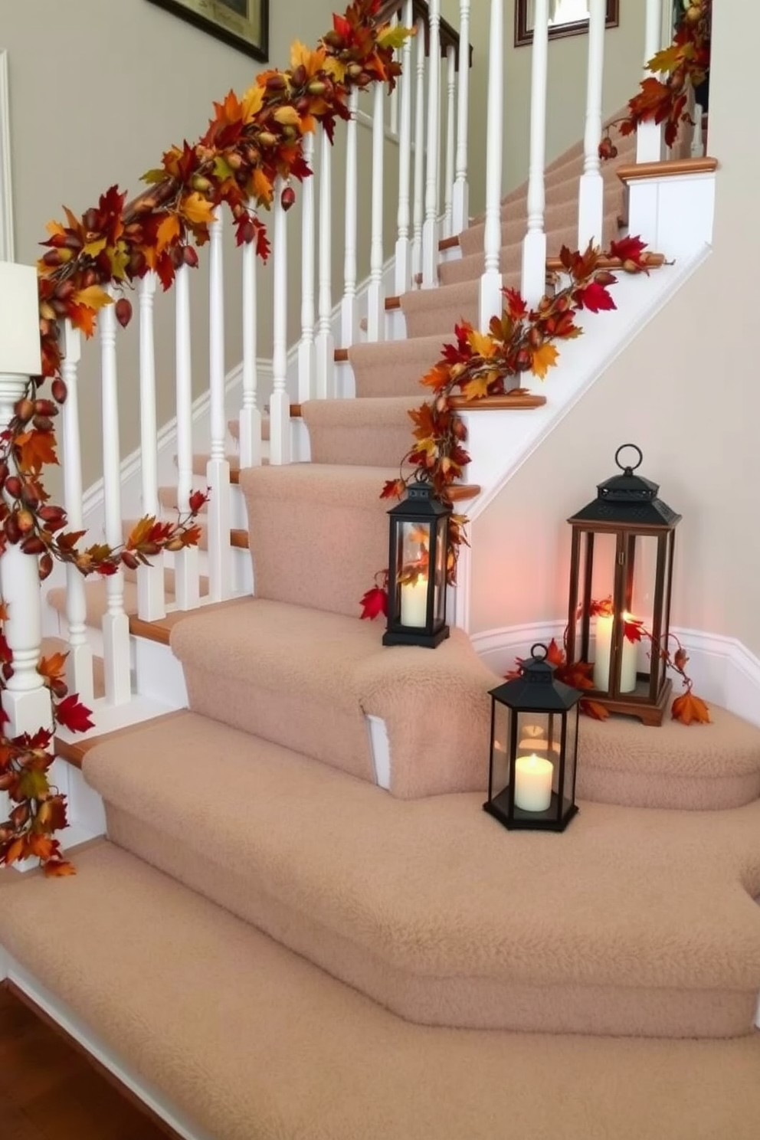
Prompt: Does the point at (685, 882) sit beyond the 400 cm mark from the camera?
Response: No.

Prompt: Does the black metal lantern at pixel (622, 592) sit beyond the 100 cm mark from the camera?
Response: Yes.

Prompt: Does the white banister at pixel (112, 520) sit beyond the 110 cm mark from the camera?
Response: Yes.

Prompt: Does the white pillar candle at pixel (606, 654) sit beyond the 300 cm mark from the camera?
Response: No.

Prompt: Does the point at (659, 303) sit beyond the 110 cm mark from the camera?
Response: Yes.

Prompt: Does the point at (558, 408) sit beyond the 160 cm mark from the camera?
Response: Yes.

